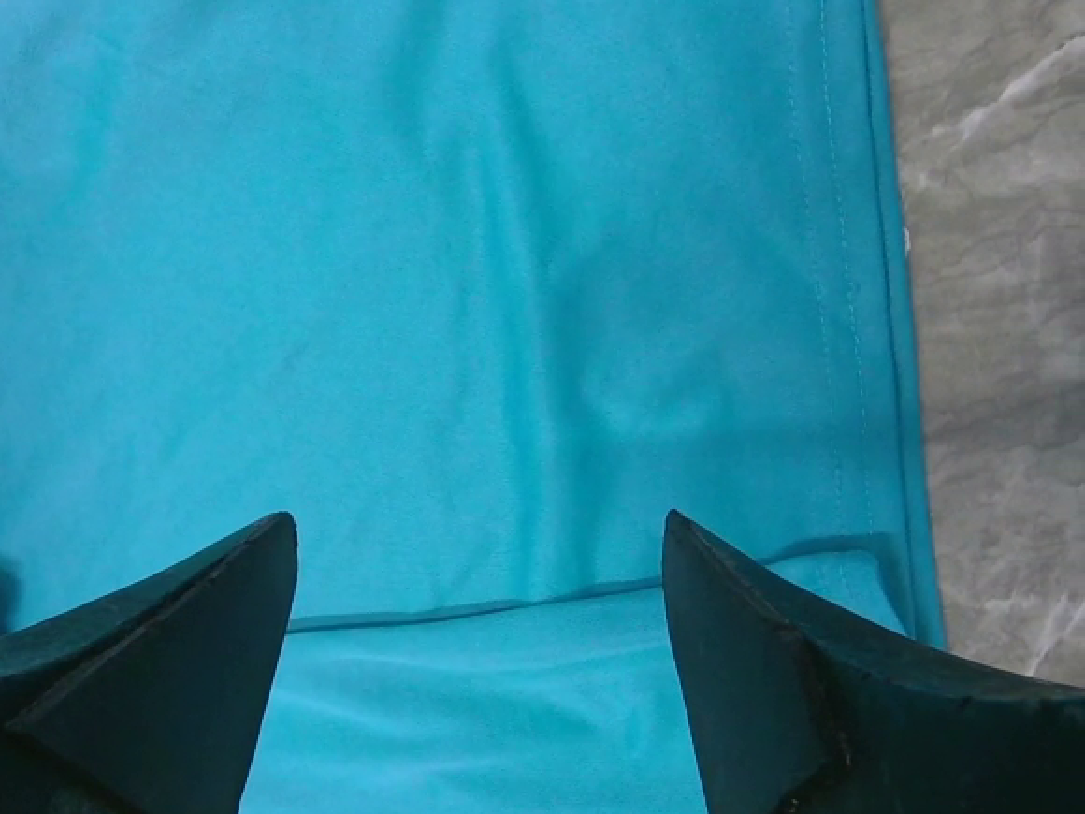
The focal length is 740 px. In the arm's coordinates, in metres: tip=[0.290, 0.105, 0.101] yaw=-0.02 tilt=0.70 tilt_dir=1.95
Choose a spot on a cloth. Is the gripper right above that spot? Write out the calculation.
Cloth: at (468, 281)
Where the gripper would land: (575, 437)
Offset right in the picture ≈ -0.035 m
Offset up in the picture ≈ 0.048 m
Picture right, in the arm's axes = (cos(yaw), sin(yaw)) = (cos(-0.02), sin(-0.02)) = (1.000, -0.020)
Picture up, in the arm's axes = (-sin(yaw), cos(yaw)) = (0.020, 1.000)
Move = offset right · picture right + offset up · picture up = -0.035 · (1.000, -0.020) + 0.048 · (0.020, 1.000) = (-0.034, 0.049) m
New position = tip + move = (0.290, 0.105) + (-0.034, 0.049) = (0.256, 0.154) m
Length of the move = √((-0.034)² + 0.049²) = 0.060 m
Lined up (within 0.02 m)? 0.060 ≥ 0.02, so no
